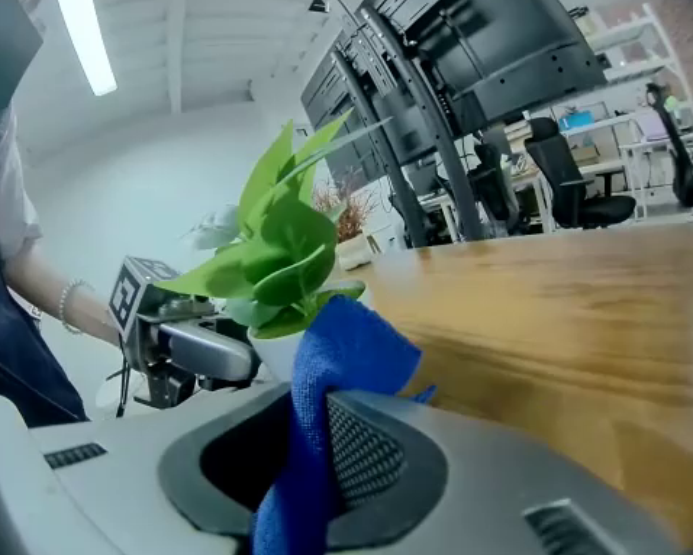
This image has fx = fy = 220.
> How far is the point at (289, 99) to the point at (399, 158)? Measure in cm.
227.1
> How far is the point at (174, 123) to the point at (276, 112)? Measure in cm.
108.8
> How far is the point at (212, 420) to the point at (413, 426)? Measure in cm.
7.0
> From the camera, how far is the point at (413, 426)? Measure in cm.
6.6
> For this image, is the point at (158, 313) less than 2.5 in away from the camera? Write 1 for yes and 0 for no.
0
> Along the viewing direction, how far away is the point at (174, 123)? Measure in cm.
149.0
